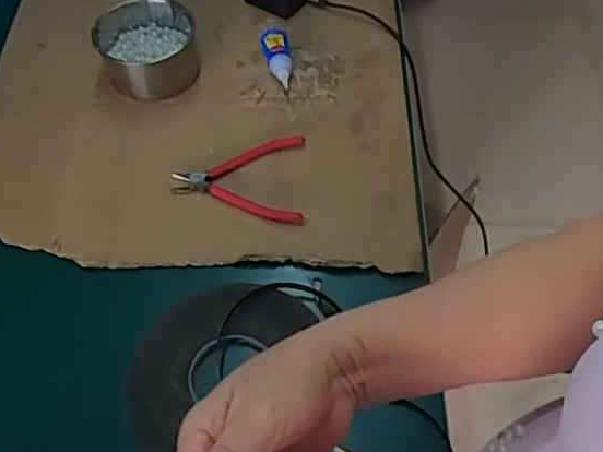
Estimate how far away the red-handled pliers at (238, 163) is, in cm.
74.0
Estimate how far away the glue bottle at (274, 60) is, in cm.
85.3
